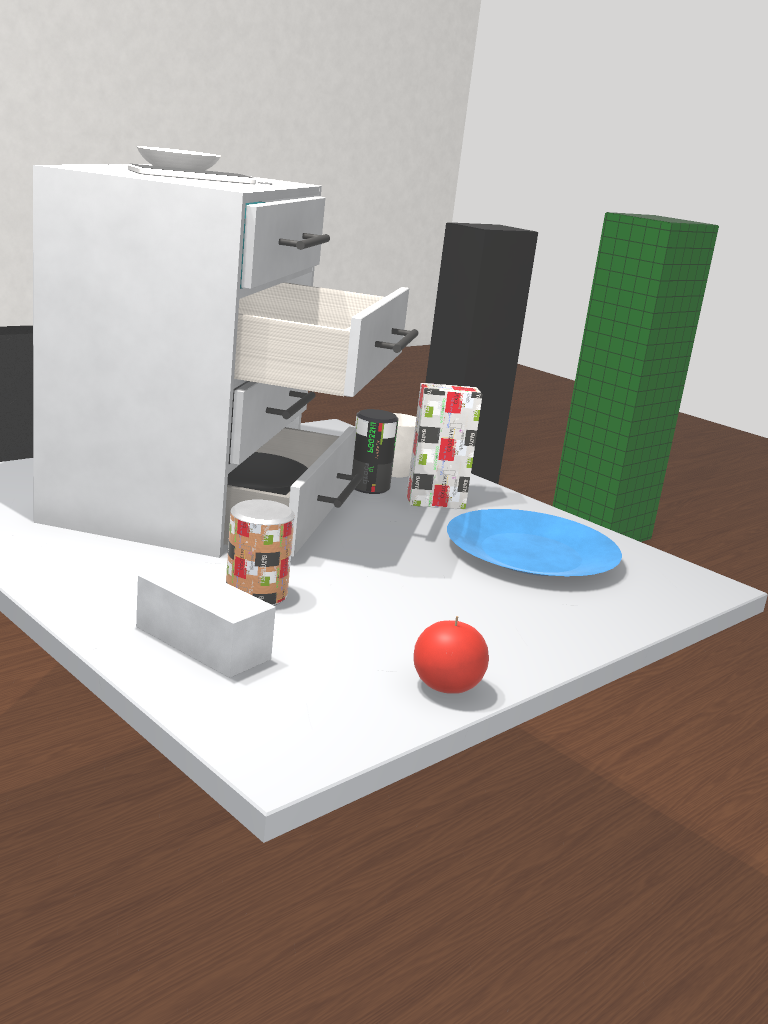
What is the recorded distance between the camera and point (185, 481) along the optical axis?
51.48 inches

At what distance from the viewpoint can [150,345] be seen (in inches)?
49.59

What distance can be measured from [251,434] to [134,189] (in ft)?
1.071

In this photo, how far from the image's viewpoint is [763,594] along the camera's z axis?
1.426 m

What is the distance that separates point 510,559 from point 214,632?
51.6 cm

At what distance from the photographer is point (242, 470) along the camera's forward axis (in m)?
1.576

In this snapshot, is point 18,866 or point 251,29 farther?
point 251,29

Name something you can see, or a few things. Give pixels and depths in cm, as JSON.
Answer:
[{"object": "can", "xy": [374, 450], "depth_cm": 160.6}, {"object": "plate", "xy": [534, 542], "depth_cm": 150.3}]

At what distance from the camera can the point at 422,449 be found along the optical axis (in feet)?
5.158

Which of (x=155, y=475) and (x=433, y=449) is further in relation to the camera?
(x=433, y=449)

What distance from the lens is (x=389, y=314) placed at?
4.544 feet

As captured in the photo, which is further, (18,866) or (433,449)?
(18,866)

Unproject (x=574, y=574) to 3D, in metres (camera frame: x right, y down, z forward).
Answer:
(0.251, 0.082, 1.370)

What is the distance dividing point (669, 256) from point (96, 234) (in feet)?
7.964

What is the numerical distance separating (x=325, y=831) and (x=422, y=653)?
3.546ft

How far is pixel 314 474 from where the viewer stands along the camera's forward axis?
136.3 cm

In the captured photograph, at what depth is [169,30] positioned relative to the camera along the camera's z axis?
4.849 metres

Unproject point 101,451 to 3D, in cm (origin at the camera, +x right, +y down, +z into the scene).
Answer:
(-35.8, -7.7, 131.8)
